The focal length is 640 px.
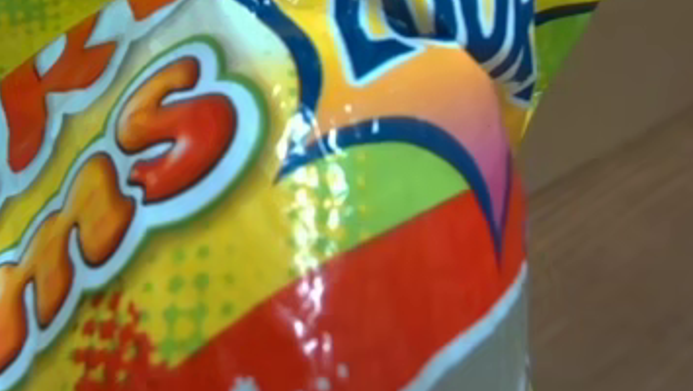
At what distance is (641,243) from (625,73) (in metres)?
0.127

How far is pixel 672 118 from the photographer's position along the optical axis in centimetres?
62.6

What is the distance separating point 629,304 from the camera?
1.434ft

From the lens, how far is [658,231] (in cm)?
49.6

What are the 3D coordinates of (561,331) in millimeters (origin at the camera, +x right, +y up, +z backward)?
(129, -81, -412)

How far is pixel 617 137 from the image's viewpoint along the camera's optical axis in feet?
1.858

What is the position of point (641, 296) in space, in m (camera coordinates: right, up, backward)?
(0.190, -0.064, -0.443)

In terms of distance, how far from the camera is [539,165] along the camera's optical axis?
1.614 ft

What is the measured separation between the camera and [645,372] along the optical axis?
0.397 m

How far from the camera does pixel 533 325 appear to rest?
1.351 ft

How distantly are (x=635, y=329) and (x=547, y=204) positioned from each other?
0.114 metres

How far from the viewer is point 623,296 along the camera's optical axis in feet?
1.452

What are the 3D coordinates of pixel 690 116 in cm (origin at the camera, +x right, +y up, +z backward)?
(32.1, 7.6, -63.1)

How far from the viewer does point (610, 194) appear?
1.719 feet
